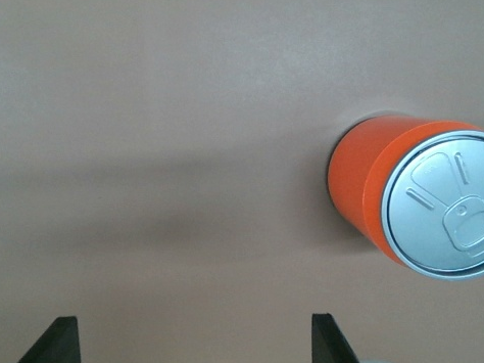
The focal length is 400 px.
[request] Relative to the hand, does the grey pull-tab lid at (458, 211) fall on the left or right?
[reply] right
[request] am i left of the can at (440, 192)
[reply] yes
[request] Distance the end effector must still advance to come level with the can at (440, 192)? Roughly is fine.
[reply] 26cm
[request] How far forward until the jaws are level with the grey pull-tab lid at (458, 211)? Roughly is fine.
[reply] 26cm
